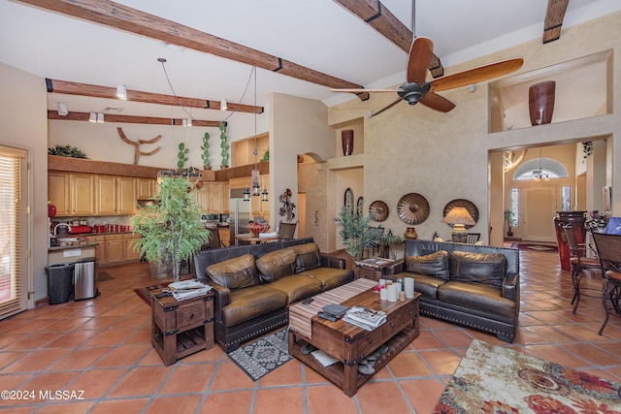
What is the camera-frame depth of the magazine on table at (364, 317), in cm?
229.7
